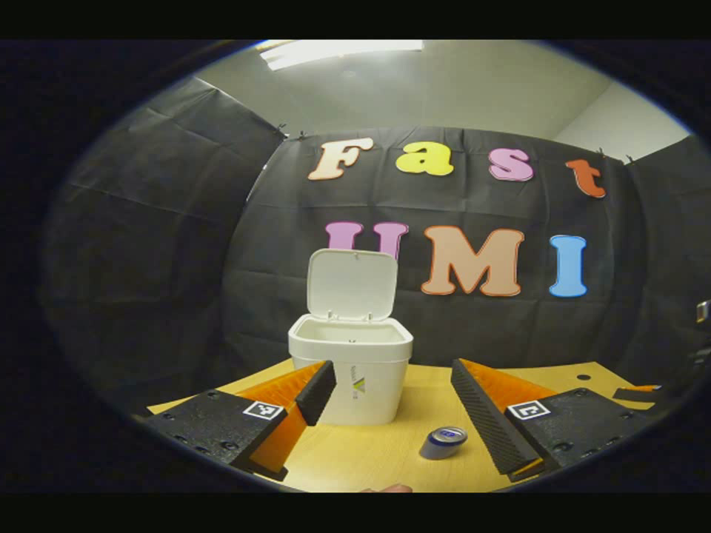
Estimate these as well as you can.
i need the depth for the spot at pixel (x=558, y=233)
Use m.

0.575 metres

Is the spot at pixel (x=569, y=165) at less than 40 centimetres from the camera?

No

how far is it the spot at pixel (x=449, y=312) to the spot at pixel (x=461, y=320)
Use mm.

53 millimetres

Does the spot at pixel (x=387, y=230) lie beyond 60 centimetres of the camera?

Yes

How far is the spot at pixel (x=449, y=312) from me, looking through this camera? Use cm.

71.4 centimetres

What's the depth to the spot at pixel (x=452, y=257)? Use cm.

72.3 centimetres

